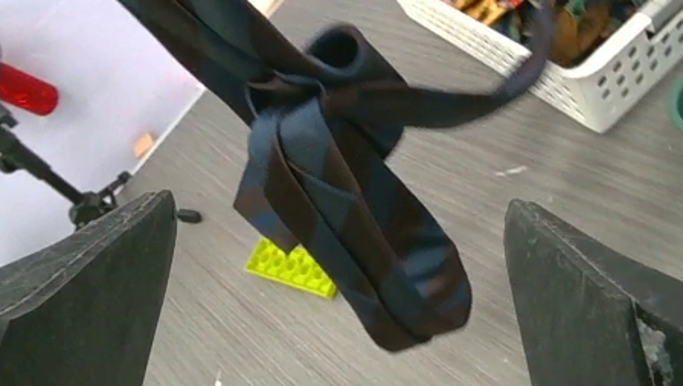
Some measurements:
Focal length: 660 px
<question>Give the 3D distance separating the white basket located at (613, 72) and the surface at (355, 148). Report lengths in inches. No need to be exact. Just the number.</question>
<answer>12</answer>
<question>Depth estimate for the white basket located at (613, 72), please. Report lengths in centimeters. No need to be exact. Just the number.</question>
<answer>44</answer>
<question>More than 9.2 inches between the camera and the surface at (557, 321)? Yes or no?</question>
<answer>no</answer>
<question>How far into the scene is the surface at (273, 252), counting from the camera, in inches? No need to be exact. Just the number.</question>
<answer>23</answer>
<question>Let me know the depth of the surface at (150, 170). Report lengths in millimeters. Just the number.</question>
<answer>773</answer>
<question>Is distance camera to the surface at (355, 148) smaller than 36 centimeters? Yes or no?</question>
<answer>yes</answer>
